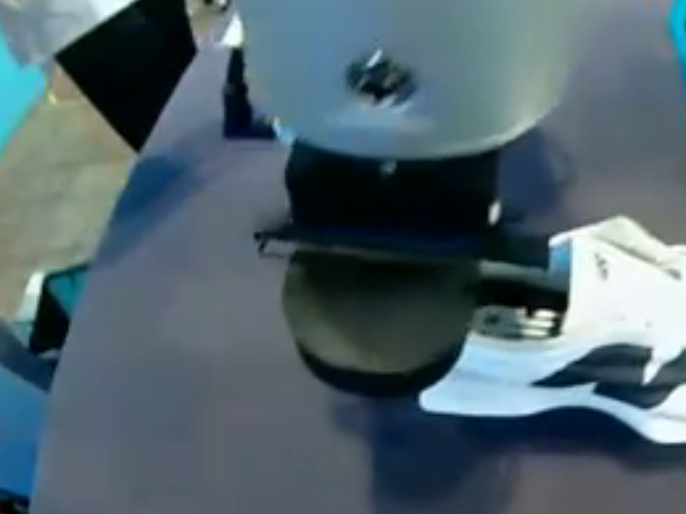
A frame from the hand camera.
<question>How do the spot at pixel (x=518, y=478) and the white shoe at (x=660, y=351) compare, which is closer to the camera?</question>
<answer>white shoe at (x=660, y=351)</answer>
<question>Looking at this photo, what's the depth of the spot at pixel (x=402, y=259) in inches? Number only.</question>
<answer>7.7</answer>
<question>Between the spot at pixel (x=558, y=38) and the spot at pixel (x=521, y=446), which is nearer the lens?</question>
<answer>spot at pixel (x=558, y=38)</answer>
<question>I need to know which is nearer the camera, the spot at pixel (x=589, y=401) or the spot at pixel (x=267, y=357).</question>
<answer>spot at pixel (x=589, y=401)</answer>
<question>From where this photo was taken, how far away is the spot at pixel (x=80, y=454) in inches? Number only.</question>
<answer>17.7</answer>
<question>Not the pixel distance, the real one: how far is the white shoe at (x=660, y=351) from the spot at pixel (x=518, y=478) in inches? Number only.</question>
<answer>6.1</answer>
